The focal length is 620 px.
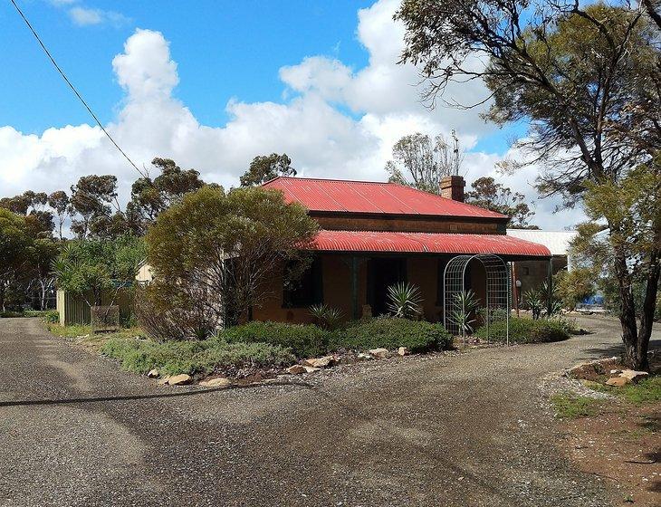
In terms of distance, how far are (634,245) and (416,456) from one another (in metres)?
4.18

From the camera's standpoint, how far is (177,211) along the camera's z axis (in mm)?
13547

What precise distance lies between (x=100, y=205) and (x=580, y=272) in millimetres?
49350

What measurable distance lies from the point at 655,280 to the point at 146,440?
328 inches

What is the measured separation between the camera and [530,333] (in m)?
15.7

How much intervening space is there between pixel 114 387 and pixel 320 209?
8577 mm

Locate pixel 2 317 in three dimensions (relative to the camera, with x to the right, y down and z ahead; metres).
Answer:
(-19.21, 3.74, 36.44)

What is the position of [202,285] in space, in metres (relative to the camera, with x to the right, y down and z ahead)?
(-2.93, 0.74, 14.23)

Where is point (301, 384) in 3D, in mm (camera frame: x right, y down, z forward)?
(-474, 2174, 10344)

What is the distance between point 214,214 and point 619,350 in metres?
9.47

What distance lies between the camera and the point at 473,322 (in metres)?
18.1

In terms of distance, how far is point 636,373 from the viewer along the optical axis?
10.2 m

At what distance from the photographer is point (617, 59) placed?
10.8 m

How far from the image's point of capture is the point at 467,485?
5.52 m

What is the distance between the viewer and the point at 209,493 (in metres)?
5.36

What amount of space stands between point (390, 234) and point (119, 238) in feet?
58.7

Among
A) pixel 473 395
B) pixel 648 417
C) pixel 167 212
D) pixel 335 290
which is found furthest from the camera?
pixel 335 290

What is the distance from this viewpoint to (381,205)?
19484 millimetres

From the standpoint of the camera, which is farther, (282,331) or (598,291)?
(282,331)

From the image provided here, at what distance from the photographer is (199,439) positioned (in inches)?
281

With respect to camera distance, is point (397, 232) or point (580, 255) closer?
point (580, 255)

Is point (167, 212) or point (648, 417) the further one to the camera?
point (167, 212)

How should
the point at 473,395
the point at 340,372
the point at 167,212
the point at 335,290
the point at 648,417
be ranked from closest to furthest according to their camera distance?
the point at 648,417 → the point at 473,395 → the point at 340,372 → the point at 167,212 → the point at 335,290
